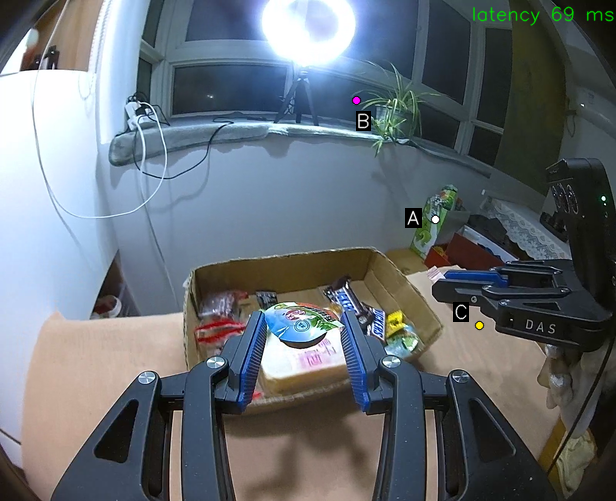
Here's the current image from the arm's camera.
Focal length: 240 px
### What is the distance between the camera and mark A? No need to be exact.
83 cm.

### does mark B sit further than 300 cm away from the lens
No.

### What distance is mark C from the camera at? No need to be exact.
31 cm.

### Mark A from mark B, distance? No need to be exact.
94 cm.

